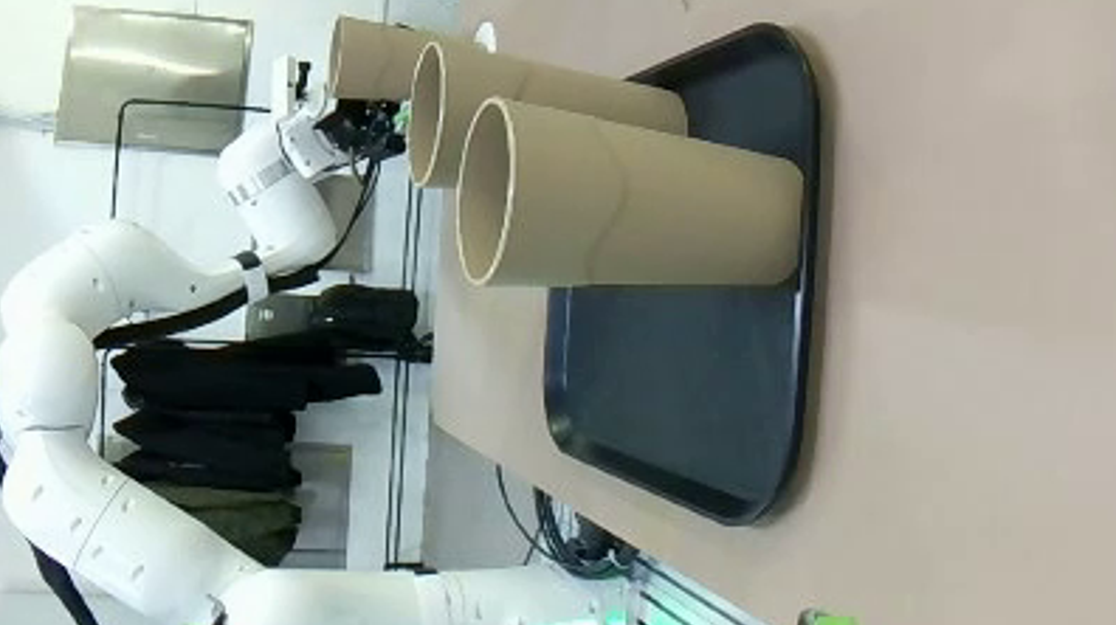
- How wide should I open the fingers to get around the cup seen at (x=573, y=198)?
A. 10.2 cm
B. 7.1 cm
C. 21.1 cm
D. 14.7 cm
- B.
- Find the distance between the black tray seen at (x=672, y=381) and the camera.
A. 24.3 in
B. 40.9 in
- A.
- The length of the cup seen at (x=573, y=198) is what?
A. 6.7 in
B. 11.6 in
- A.
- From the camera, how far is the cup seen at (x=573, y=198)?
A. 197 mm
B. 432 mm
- B.
